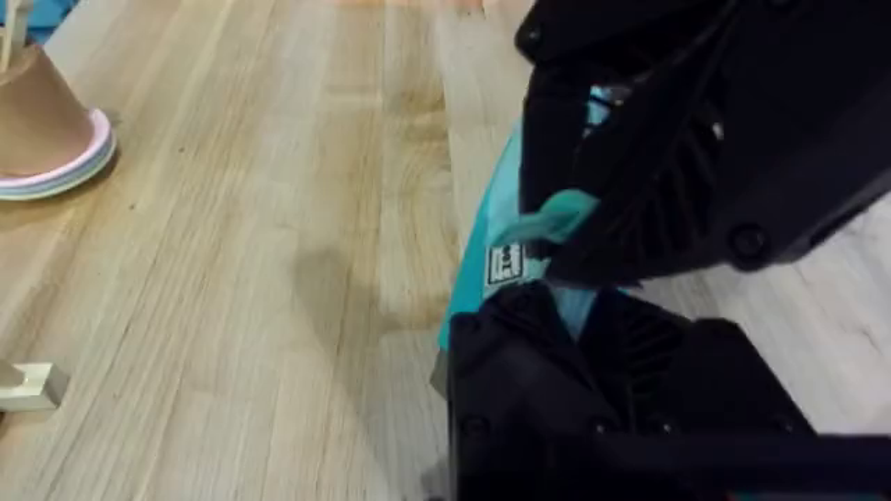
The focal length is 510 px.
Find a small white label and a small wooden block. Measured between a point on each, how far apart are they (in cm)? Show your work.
Small white label: at (504, 265), depth: about 18.2 cm
Small wooden block: at (28, 387), depth: about 21.5 cm
Difference across the image: about 20.5 cm
Depth difference = 21.5 - 18.2 = 3.3 cm
Straight-line distance = sqrt(difference across the image^2 + depth difference^2) = sqrt(20.5^2 + 3.3^2) = 20.8 cm
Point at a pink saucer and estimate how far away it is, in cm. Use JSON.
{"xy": [100, 137], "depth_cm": 30.6}
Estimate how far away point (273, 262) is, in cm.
27.9
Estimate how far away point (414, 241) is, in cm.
29.3
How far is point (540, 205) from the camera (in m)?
0.176
